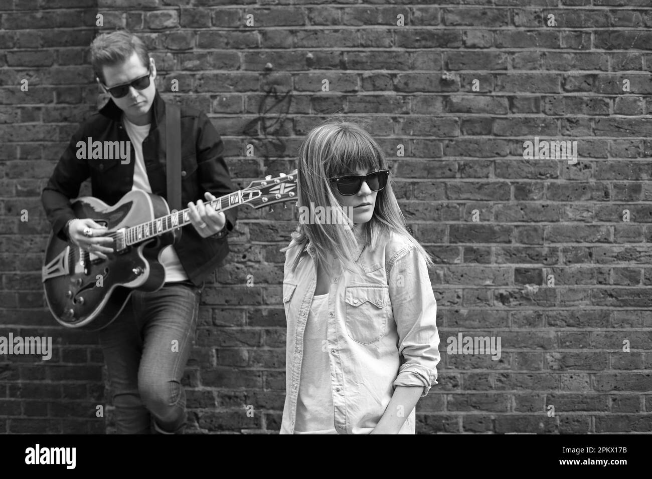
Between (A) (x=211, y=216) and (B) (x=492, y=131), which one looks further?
(B) (x=492, y=131)

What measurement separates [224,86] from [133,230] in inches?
41.7

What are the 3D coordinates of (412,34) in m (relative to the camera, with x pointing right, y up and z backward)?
(0.49, 1.16, -3.92)

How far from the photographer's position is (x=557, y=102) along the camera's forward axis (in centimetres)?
393

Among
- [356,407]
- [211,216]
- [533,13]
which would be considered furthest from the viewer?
[533,13]

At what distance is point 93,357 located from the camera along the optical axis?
4238 mm

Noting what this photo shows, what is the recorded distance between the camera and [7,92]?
4.25 metres

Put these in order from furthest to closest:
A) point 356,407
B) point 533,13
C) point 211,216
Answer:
point 533,13 → point 211,216 → point 356,407

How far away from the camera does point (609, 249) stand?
3.94m

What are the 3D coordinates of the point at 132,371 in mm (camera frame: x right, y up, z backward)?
(-991, -675, -3549)

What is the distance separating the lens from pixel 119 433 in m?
3.56

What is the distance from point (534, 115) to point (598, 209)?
65 centimetres

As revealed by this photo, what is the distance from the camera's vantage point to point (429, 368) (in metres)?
2.19

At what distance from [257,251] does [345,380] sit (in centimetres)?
188

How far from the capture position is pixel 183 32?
156 inches

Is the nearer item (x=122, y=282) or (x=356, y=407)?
(x=356, y=407)

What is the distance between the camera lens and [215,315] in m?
4.01

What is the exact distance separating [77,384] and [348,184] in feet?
8.93

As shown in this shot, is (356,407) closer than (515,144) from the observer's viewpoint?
Yes

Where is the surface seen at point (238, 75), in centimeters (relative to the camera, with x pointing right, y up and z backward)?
(-50, 94, -396)

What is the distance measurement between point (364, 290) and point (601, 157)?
2278 millimetres

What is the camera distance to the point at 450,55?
392 cm

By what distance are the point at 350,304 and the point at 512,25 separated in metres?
2.37
